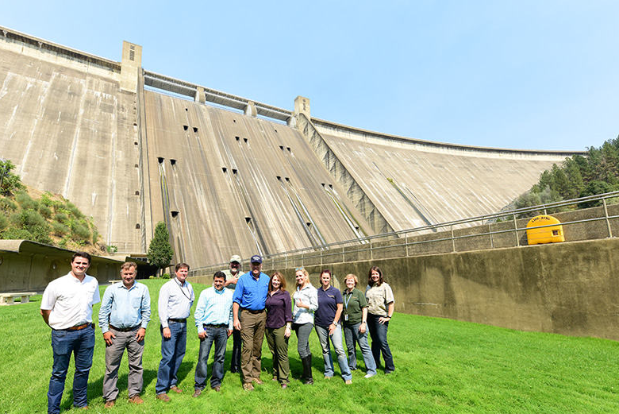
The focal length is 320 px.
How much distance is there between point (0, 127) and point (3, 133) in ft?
2.72

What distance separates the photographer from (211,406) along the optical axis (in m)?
3.91

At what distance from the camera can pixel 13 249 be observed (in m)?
12.2

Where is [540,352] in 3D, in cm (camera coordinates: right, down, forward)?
(455, 291, 663)

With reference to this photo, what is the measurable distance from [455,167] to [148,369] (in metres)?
68.3

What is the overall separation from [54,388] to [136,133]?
1570 inches

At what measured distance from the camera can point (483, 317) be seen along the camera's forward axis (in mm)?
9808

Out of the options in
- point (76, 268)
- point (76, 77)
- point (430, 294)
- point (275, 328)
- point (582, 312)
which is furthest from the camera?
point (76, 77)

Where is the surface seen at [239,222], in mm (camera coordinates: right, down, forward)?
(-7856, 1781, 34035)

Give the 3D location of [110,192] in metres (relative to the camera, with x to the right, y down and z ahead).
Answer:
(-19.79, -1.40, 29.74)

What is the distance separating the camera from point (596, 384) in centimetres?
493

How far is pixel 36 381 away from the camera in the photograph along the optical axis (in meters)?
4.19

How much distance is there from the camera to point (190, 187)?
3480 centimetres

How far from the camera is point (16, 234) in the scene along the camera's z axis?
16.8m

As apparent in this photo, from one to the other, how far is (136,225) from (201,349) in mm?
28969

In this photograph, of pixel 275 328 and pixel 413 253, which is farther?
pixel 413 253

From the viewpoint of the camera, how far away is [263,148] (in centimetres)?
4611

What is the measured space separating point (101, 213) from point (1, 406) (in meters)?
29.1

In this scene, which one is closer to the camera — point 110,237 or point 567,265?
point 567,265

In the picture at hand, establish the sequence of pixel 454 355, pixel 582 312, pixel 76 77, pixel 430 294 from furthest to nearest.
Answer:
pixel 76 77, pixel 430 294, pixel 582 312, pixel 454 355

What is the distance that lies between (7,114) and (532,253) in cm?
4367

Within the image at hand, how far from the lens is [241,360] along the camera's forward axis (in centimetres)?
469

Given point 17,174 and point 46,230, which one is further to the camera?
point 17,174
